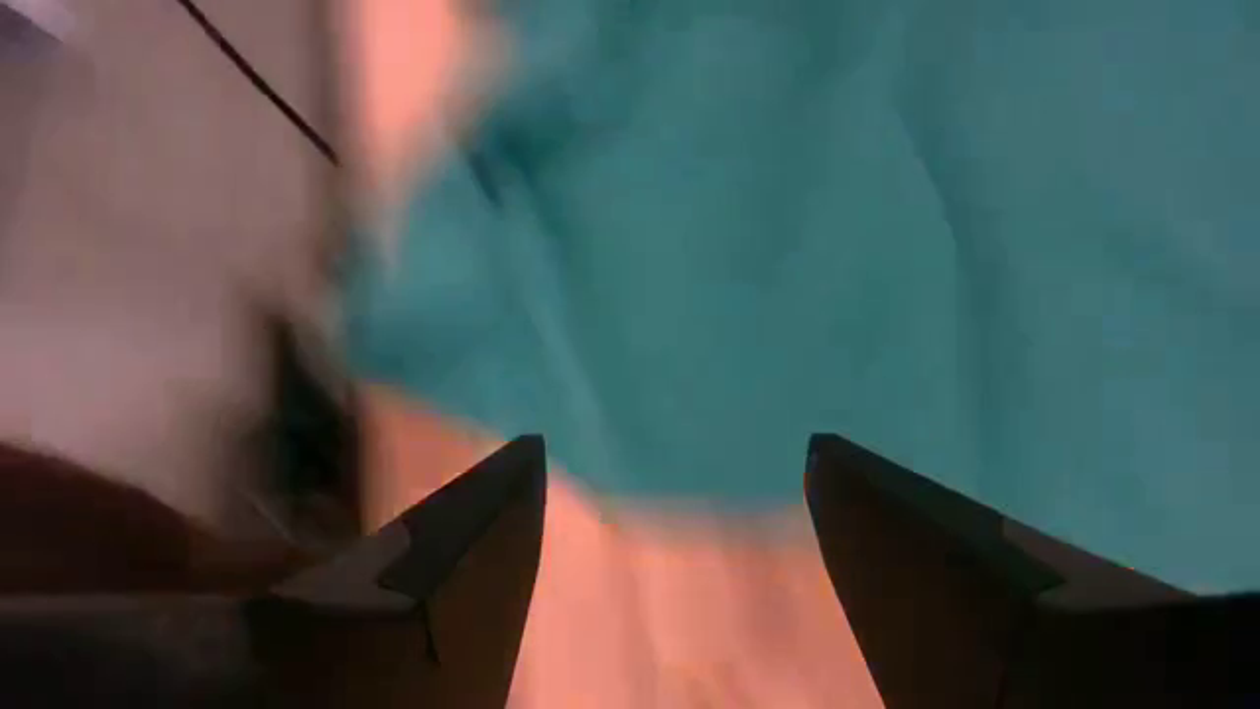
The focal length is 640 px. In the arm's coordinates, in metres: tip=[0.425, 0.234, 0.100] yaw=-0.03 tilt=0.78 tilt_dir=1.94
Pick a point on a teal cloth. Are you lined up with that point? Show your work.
Teal cloth: at (869, 219)
Going straight down, the gripper lands at: (779, 521)
Gap right in the picture ≈ 0.038 m
Gap up in the picture ≈ 0.100 m
Picture right, in the arm's axes = (cos(yaw), sin(yaw)) = (cos(-0.03), sin(-0.03)) = (1.000, -0.030)
Picture up, in the arm's axes = (-sin(yaw), cos(yaw)) = (0.030, 1.000)
Move = gap right × picture right + gap up × picture up = 0.038 × (1.000, -0.030) + 0.100 × (0.030, 1.000) = (0.041, 0.099) m
New position = tip + move = (0.425, 0.234) + (0.041, 0.099) = (0.466, 0.333) m
Distance to move = √(0.041² + 0.099²) = 0.107 m
Lined up (within 0.02 m)? 0.107 ≥ 0.02, so no
